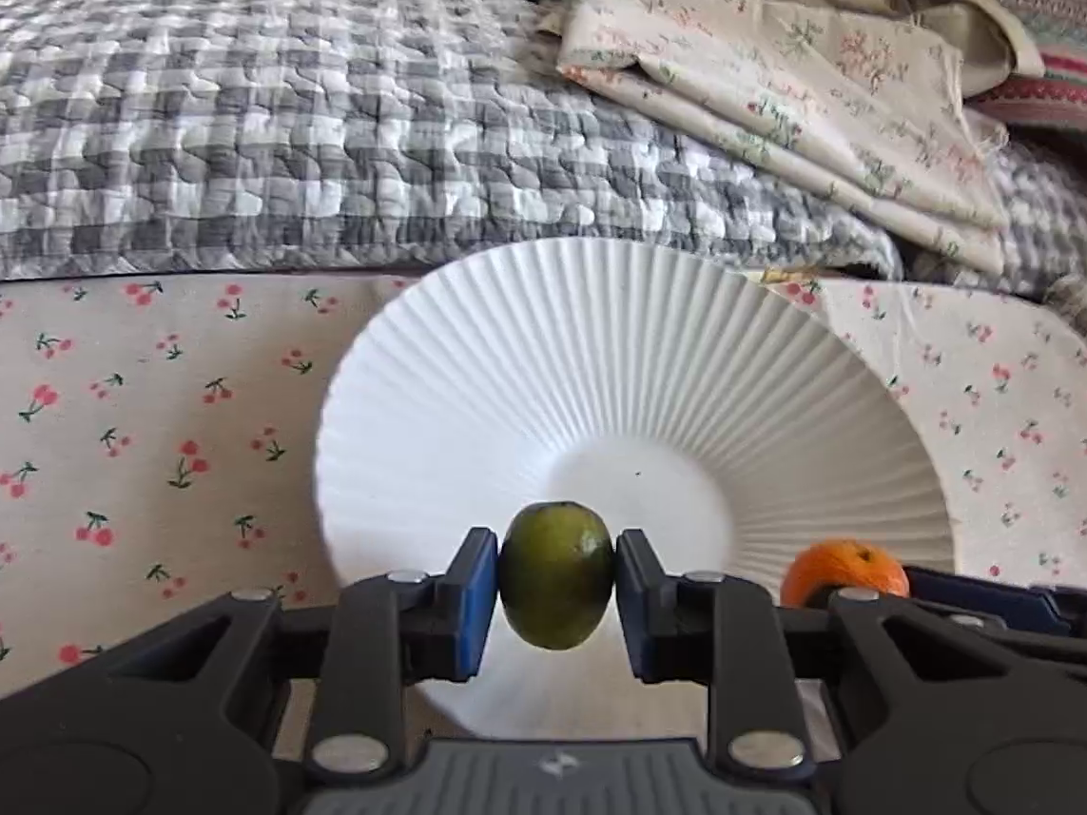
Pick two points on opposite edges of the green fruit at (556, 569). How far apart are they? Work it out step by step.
Actual size: about 3.1 cm
Edges: (556, 502), (556, 649)
Apparent size = 649 - 502 = 147 px
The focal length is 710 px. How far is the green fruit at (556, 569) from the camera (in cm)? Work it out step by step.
Depth = focal length * actual size / apparent size = 710 * 3.1 / 147 = 15.0 cm
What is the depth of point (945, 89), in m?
0.452
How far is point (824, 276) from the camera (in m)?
0.348
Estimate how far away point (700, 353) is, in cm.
28.0
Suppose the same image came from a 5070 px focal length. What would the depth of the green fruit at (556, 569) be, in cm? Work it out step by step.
Depth = focal length * actual size / apparent size = 5070 * 3.1 / 147 = 106.9 cm
